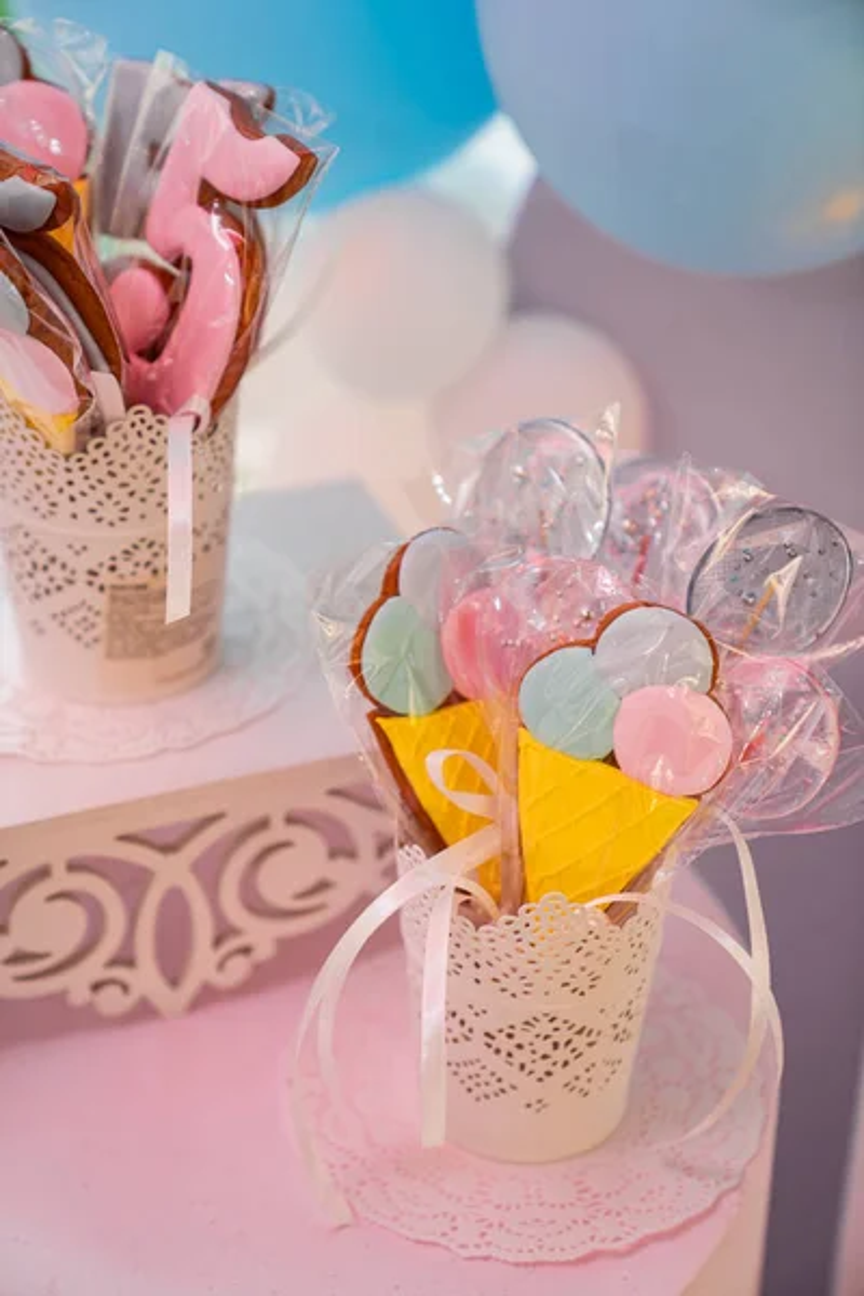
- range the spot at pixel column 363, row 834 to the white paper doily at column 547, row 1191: 8.7 inches
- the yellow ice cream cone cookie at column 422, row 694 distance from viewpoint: 38.2 inches
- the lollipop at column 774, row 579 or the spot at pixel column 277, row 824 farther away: The spot at pixel column 277, row 824
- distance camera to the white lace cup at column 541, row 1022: 38.1 inches
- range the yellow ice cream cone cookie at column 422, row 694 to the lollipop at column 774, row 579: 6.4 inches
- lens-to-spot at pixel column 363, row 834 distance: 44.9 inches
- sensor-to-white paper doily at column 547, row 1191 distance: 39.7 inches
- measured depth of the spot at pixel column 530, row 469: 41.4 inches
